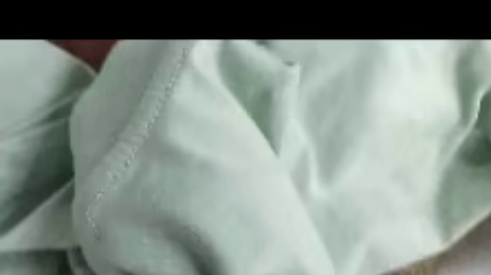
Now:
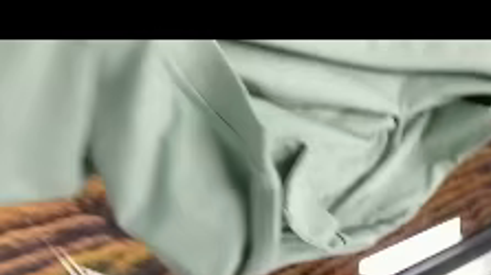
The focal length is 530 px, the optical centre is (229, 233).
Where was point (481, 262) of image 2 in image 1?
out of view
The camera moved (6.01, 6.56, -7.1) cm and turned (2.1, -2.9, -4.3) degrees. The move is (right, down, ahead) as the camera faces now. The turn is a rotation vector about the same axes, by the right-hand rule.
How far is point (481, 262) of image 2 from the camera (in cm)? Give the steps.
Same point in image 1: out of view, so can't triangulate
Depth ~ 60.6 cm
